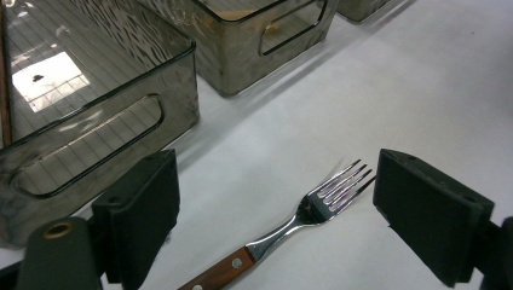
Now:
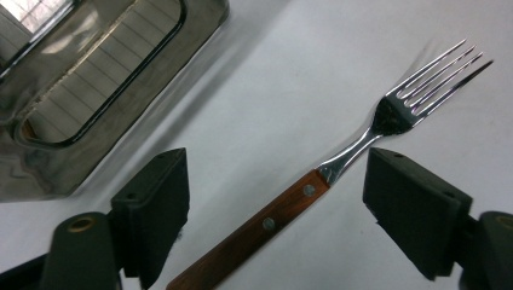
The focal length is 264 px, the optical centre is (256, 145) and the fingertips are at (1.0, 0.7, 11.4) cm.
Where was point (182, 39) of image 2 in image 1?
[159, 133]
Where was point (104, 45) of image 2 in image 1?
[99, 130]
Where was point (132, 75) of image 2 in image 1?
[113, 153]
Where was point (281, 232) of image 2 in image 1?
out of view
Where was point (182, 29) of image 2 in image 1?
[160, 126]
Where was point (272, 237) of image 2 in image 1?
out of view
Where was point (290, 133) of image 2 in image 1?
[231, 214]
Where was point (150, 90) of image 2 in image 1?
[124, 166]
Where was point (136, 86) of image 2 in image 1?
[113, 162]
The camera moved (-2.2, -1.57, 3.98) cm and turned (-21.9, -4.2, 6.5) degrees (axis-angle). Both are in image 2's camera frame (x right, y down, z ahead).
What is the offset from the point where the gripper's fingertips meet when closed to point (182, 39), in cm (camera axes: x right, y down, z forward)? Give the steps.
Same point in image 1: (159, 133)
Lens distortion: small
Without the rotation = (159, 133) rotated by (21.9, 4.2, -6.5) degrees = (166, 38)
Disparity in x = 166 - 182 = -16 px
Pixels from centre = 166 - 256 = -90 px
Depth = (focal length * move right - pixels from centre * move ahead) / disparity = (264 * (-2.2) - (-90) * 3.98) / (-16) = (-580.8 - (-358.2)) / (-16) = -222.6 / (-16) = 13.9 cm
Right of the camera = (x - centre x) * depth / focal length = (182 - 256) * 13.9 / 264 = -3.9 cm
Down from the camera = (y - centre y) * depth / focal length = (39 - 145) * 13.9 / 264 = -5.6 cm
Offset = (right, down, depth) - fingertips = (-3.9, -5.6, 13.9) - (1.0, 0.7, 11.4) = (-4.9, -6.3, 2.5) cm
Between the fingers? no
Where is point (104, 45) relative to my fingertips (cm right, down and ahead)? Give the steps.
Same point in image 1: (99, 130)
Lens distortion: small
Without the rotation = (99, 130) rotated by (21.9, 4.2, -6.5) degrees = (106, 43)
Disparity in x = 106 - 104 = 2 px, too small to triangulate
Depth by eye ~ 15.7 cm
Right of the camera = (x - centre x) * depth / focal length = (104 - 256) * 15.7 / 264 = -9.0 cm
Down from the camera = (y - centre y) * depth / focal length = (45 - 145) * 15.7 / 264 = -5.9 cm
Offset = (right, down, depth) - fingertips = (-9.0, -5.9, 15.7) - (1.0, 0.7, 11.4) = (-10.0, -6.6, 4.3) cm
Between the fingers? no
